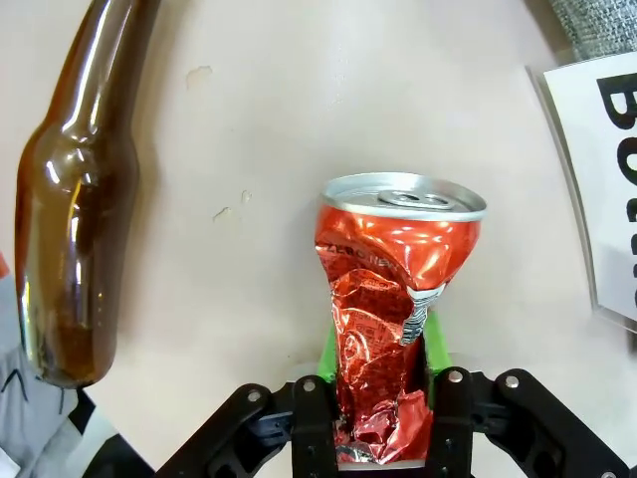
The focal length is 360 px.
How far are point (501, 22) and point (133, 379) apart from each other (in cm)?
25.6

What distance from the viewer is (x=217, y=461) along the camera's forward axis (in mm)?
78

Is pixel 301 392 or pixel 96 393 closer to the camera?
pixel 301 392

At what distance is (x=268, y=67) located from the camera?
0.126 m

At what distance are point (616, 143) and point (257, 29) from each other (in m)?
0.139

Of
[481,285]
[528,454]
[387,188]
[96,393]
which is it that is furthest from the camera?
[96,393]

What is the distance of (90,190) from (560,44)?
189 mm

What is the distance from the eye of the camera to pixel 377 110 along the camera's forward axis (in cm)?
12.6

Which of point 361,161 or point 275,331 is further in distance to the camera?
point 275,331

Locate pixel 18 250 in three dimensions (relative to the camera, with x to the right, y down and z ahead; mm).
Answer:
(-123, 3, 111)

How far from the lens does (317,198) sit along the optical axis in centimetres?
13.9

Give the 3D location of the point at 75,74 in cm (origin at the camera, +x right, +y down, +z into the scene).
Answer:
(-8.5, -5.9, 9.5)

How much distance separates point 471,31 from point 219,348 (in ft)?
0.584

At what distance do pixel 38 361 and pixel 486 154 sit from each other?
21.3 centimetres

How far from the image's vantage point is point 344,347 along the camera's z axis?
10.2 cm

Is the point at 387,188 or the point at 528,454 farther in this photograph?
the point at 387,188

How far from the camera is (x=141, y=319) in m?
0.168

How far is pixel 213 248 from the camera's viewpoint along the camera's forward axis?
151 mm

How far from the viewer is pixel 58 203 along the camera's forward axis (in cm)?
10.5

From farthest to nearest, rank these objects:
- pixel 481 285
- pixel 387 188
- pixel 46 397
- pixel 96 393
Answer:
1. pixel 46 397
2. pixel 96 393
3. pixel 481 285
4. pixel 387 188

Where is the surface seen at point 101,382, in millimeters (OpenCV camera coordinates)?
(-139, 89, 190)

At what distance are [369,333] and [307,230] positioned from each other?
58mm

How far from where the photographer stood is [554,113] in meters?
0.116
